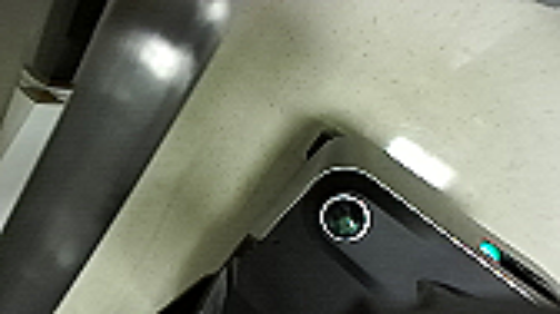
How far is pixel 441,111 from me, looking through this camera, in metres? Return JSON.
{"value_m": 0.553}
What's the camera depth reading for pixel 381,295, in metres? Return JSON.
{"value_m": 0.328}
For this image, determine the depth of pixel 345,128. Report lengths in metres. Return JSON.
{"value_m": 0.595}
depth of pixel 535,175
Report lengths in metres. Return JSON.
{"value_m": 0.535}
